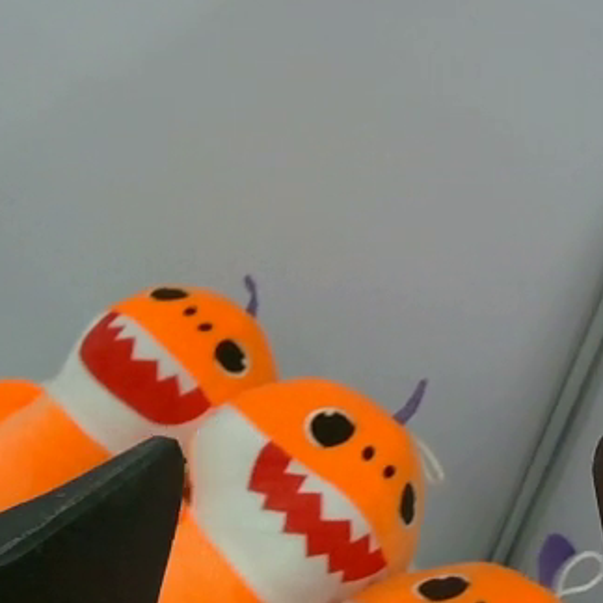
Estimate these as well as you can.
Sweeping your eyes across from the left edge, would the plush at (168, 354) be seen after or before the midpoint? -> Before
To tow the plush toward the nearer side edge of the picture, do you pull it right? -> No
